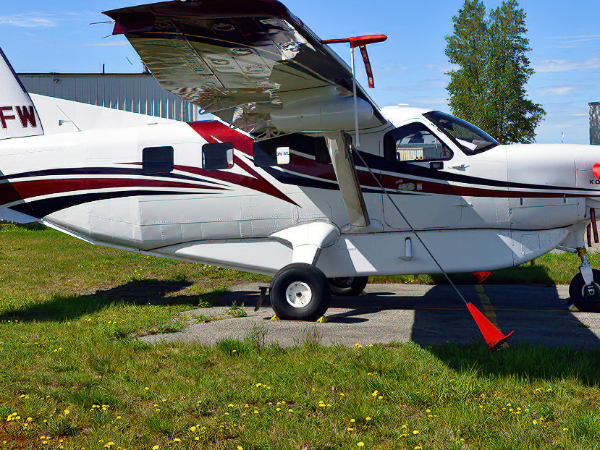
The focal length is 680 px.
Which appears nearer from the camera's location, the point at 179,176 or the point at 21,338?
the point at 21,338

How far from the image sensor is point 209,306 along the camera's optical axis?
11.1 m

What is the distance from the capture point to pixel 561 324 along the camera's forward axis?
9.05 metres

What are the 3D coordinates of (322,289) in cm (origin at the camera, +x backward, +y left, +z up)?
(-958, -31, -90)

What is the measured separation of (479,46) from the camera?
184 ft

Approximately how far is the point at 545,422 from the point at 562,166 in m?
5.49

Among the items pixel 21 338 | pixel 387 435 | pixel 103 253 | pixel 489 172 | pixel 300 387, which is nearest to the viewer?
pixel 387 435

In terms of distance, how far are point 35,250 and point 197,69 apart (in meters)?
13.0

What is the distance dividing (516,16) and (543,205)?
51.5 meters

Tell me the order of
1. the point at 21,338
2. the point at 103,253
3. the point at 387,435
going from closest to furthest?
the point at 387,435 < the point at 21,338 < the point at 103,253

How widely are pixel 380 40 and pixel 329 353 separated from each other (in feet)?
12.5

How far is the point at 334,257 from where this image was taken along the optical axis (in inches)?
401

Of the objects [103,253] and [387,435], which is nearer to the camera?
[387,435]

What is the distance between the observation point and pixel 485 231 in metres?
10.0

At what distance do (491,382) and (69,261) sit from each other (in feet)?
40.8

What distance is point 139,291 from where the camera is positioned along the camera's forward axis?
12539 millimetres

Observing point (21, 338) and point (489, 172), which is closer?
point (21, 338)

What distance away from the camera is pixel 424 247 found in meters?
9.96

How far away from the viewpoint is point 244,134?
33.8 ft

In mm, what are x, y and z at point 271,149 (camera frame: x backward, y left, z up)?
(-10229, 433, 1155)

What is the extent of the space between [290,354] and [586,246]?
5.97 meters

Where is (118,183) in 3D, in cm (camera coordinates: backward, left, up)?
(-1046, 285, 65)

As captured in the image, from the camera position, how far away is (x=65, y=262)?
16.1 m
